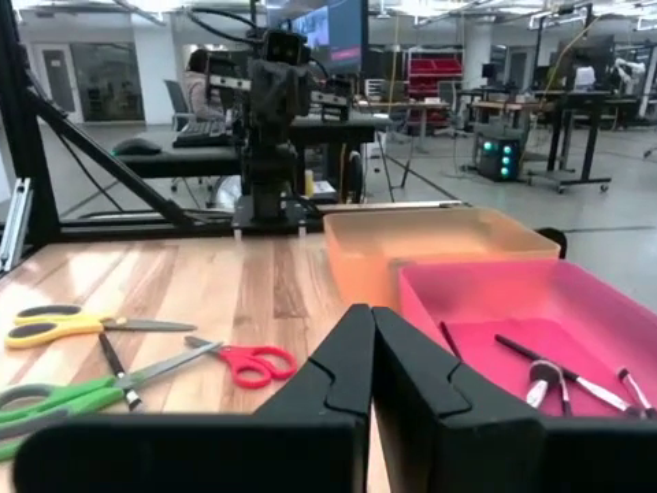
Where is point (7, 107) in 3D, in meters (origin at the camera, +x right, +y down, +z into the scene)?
(-0.455, -0.197, 0.625)

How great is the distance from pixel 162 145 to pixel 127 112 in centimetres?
399.7

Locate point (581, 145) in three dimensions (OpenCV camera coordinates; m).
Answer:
(2.975, -1.186, 5.177)

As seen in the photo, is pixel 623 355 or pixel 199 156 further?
pixel 199 156

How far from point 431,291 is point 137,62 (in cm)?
505.3

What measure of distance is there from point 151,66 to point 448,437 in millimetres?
5314

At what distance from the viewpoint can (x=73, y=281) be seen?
57.4 centimetres

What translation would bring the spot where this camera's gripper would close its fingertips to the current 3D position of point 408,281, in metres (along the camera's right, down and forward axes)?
(0.070, 0.016, 0.340)

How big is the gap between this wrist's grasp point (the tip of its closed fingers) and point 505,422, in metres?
0.068

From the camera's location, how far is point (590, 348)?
422mm

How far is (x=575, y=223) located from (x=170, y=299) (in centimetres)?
356.5

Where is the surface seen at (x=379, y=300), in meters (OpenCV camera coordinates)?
(0.056, 0.059, 0.487)

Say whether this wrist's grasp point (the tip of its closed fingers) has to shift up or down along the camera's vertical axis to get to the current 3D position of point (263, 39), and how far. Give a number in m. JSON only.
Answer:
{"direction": "up", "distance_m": 0.294}

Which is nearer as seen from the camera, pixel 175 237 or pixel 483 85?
pixel 175 237

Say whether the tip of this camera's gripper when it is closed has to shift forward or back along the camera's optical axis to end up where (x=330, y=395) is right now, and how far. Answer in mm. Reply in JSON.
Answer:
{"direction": "back", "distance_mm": 47}

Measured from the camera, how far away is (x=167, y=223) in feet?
2.508

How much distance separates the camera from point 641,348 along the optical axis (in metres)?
0.374

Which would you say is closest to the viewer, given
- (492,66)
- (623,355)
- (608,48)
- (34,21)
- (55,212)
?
(623,355)

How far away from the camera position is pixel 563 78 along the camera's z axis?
12.107 feet

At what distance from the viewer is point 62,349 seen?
42.9 centimetres

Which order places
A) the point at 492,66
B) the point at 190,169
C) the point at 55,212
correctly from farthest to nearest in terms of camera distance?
the point at 492,66 > the point at 190,169 > the point at 55,212

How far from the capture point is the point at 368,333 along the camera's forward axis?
0.086m

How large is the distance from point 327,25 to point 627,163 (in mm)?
5683

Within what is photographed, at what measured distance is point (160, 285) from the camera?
56.5 cm

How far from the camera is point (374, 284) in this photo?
1.558 feet

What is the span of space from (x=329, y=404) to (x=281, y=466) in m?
0.026
